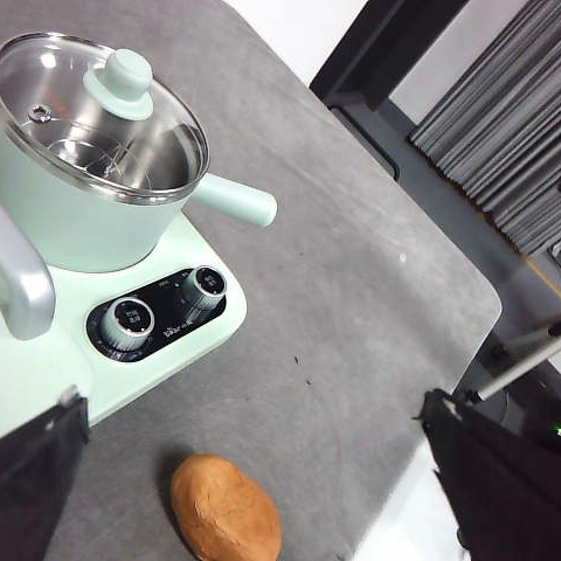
Query: gap between jaw tips and the knob located at column 126, row 326 in millimetres? Roughly is fine.
Result: 259
Query: Is the lid located at column 82, row 104 located at the right of the gripper, in this picture? Answer yes or no.
Result: No
Query: How much farther forward along the approach axis is the lid located at column 82, row 104 than the fingertips in millimetres? Roughly is fine.
Result: 273
